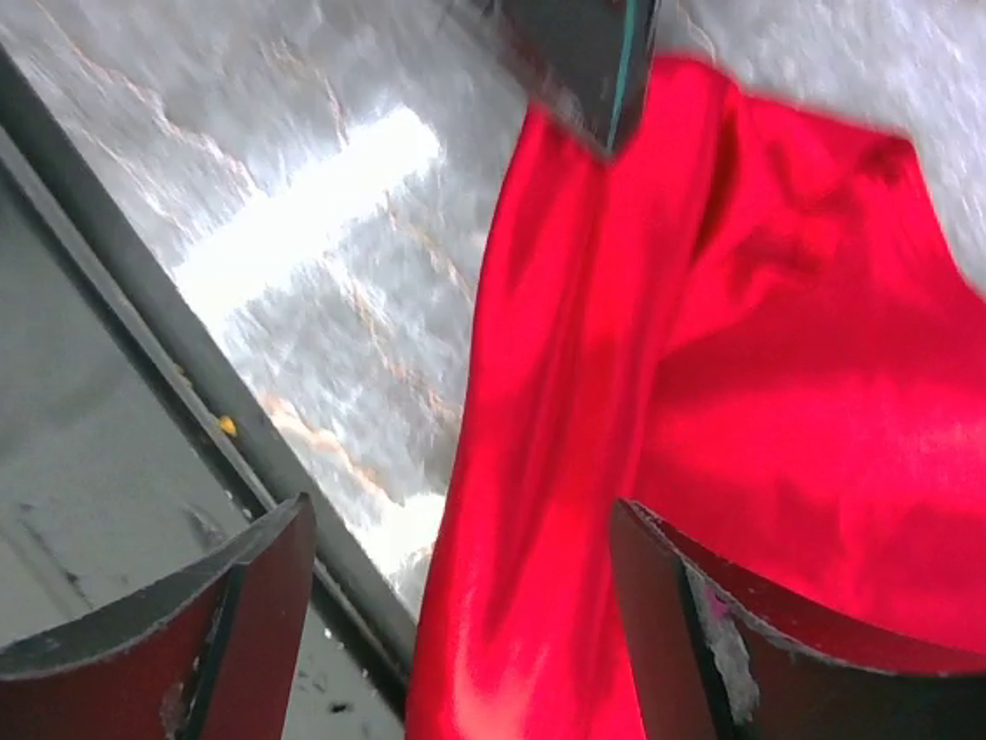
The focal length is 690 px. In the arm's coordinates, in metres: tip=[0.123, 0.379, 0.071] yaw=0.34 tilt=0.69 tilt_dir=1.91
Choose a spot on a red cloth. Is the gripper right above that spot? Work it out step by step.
Red cloth: at (735, 335)
Going straight down, the gripper lands at: (462, 464)
Error right in the image ≈ 0.079 m
Error up in the image ≈ 0.036 m
Image right, in the arm's axes = (cos(yaw), sin(yaw)) = (cos(0.34), sin(0.34)) = (0.943, 0.333)
Image up, in the arm's axes = (-sin(yaw), cos(yaw)) = (-0.333, 0.943)
Move = error right × image right + error up × image up = 0.079 × (0.943, 0.333) + 0.036 × (-0.333, 0.943) = (0.063, 0.060) m
Target = tip + move = (0.123, 0.379) + (0.063, 0.060) = (0.186, 0.439) m
Distance to move = √(0.063² + 0.060²) = 0.087 m
Lined up (within 0.02 m)? 0.087 ≥ 0.02, so no
